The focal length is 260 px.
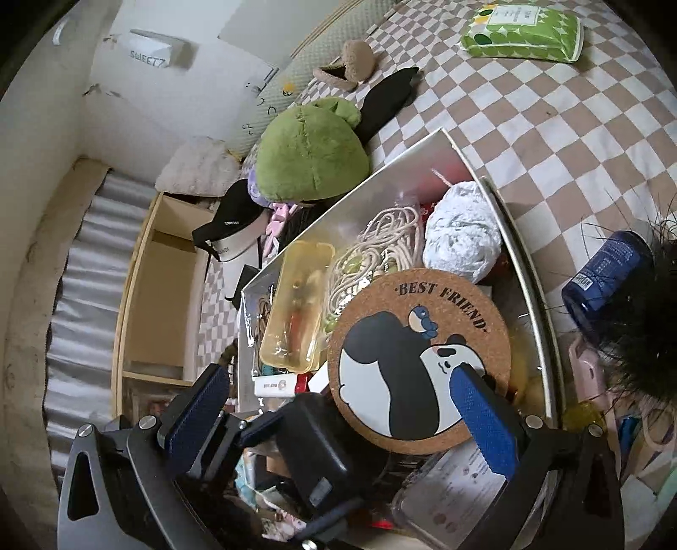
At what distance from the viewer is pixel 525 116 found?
0.602 feet

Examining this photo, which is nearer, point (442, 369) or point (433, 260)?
point (442, 369)

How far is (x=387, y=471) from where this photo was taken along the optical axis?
0.130 metres

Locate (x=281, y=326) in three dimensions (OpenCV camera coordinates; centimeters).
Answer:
(-5.5, 3.3, 23.6)

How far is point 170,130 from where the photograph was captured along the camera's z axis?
84.8cm

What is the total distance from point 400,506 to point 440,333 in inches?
3.52

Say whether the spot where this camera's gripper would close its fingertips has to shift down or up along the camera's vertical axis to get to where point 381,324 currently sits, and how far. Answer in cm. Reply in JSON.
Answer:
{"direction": "up", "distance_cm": 1.9}

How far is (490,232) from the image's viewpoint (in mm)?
116

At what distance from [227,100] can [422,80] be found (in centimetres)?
90.5

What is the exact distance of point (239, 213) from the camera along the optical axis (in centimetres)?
56.3

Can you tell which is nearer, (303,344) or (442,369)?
(442,369)

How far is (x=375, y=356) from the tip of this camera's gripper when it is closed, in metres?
0.017

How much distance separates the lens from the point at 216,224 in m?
0.534

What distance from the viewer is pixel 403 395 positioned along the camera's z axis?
118mm

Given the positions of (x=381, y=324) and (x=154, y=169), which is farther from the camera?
(x=154, y=169)

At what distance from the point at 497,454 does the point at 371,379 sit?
7.6cm

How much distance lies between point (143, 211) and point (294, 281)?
1.272 m

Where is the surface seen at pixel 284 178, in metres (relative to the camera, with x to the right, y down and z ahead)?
(-0.076, -0.152, 0.325)

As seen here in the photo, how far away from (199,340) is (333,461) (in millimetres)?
805

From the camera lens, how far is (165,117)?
2.546 ft

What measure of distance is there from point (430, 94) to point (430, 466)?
434 millimetres

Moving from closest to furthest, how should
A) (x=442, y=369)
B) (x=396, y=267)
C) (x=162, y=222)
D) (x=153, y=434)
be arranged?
(x=153, y=434) → (x=442, y=369) → (x=396, y=267) → (x=162, y=222)

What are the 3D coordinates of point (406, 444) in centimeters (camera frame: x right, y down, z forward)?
(3.3, 7.7, 11.1)

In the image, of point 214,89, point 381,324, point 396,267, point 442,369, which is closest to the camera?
point 442,369

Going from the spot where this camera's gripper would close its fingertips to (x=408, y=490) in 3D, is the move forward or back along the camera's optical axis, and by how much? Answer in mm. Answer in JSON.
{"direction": "back", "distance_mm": 32}

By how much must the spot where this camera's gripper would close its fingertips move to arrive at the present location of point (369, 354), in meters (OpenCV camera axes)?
(0.014, -0.004, 0.003)

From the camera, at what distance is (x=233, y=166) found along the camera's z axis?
93.0 centimetres
